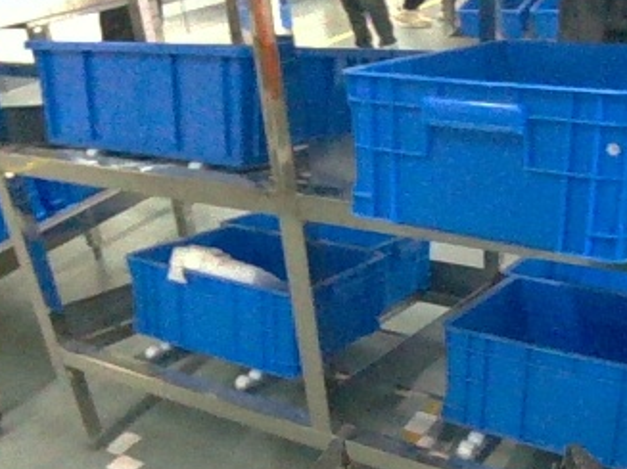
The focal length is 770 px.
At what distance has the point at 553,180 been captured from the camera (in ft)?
2.397

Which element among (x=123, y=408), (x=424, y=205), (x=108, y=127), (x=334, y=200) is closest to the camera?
(x=424, y=205)

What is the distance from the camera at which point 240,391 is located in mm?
1356

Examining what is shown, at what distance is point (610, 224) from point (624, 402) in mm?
425

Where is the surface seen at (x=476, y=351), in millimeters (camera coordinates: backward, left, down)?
(-1139, -247, 179)

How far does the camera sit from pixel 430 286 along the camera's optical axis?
1.843 metres

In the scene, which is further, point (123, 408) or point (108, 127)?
point (123, 408)

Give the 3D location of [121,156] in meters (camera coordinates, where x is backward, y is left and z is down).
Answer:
(-1.321, 0.316, -0.127)

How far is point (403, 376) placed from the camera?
1435 millimetres

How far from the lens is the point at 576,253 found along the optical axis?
2.398 ft

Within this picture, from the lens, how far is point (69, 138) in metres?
1.369

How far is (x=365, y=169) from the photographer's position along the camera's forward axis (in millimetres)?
866

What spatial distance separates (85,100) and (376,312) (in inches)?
27.10

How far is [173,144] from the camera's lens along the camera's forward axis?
123.3 cm

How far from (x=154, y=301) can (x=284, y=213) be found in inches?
21.63

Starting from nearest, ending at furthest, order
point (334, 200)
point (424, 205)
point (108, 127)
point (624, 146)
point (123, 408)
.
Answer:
point (624, 146), point (424, 205), point (334, 200), point (108, 127), point (123, 408)

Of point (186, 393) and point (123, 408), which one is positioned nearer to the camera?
point (186, 393)

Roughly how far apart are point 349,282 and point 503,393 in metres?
0.425

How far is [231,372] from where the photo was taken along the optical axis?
62.56 inches

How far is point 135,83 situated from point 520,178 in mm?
707

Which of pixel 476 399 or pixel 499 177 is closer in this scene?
pixel 499 177

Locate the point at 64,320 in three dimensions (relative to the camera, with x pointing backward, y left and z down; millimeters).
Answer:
(-1576, 496, 177)

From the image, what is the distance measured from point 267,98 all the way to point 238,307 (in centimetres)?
49.9
